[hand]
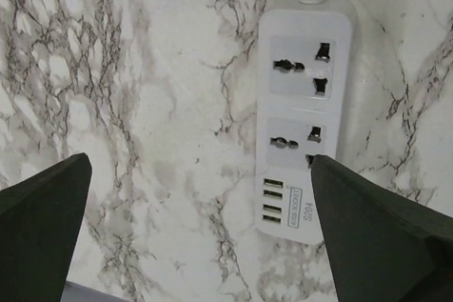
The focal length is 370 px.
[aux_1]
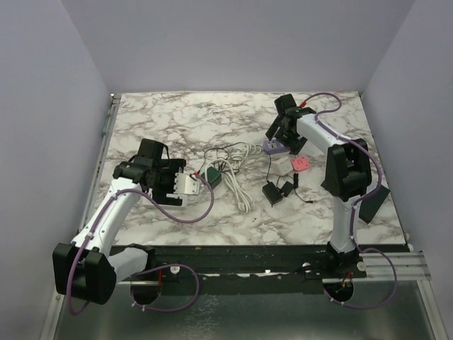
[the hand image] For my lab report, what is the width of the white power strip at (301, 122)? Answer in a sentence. It measures about 4.9 cm.
